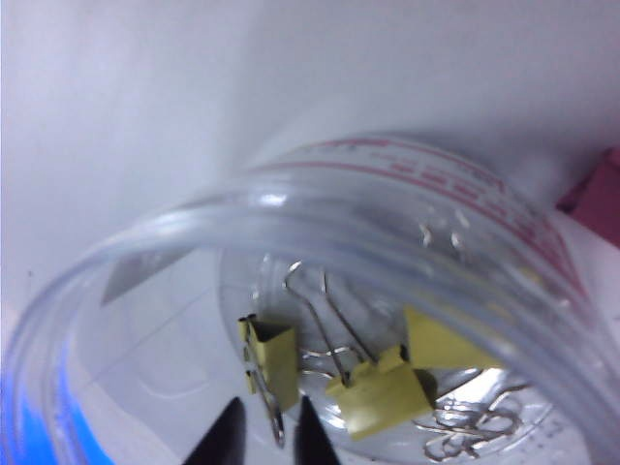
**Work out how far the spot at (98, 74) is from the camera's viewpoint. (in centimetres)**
12.6

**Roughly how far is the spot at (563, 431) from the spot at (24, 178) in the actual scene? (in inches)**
7.1

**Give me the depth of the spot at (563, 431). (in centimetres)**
11.5

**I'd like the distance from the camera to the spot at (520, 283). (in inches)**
3.4

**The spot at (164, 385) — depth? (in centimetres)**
16.1

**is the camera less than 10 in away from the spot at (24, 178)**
yes

